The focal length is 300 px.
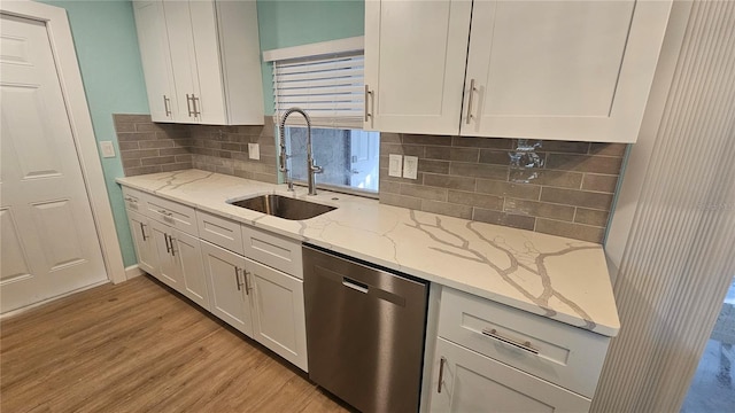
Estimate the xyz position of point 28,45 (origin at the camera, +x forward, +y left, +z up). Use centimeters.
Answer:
(200, 224, 107)

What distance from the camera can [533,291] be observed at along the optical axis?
0.92 m

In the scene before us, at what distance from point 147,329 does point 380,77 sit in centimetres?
224

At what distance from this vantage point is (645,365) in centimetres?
125

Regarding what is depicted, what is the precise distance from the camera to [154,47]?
90.7 inches

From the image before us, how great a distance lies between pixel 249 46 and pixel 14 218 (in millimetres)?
2045

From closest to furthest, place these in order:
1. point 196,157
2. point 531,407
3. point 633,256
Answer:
1. point 531,407
2. point 633,256
3. point 196,157

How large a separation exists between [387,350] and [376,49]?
4.15 ft

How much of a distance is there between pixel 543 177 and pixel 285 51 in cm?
171

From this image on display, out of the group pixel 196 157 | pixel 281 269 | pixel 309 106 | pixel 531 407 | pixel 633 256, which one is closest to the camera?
pixel 531 407

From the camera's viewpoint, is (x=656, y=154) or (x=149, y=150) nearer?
(x=656, y=154)

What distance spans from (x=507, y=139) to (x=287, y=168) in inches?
59.8

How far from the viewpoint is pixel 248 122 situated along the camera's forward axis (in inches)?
85.6

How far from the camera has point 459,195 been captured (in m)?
1.55

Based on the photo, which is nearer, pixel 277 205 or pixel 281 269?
pixel 281 269

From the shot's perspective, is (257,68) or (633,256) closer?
(633,256)

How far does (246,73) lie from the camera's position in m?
2.09

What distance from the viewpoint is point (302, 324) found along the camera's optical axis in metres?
1.53

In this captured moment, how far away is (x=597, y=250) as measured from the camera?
4.00ft

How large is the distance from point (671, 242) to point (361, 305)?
1198mm

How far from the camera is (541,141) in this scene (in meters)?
1.30

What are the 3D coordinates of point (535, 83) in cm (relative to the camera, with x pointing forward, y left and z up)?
(101, -56, 41)

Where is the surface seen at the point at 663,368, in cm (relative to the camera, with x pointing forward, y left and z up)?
(122, -119, -65)
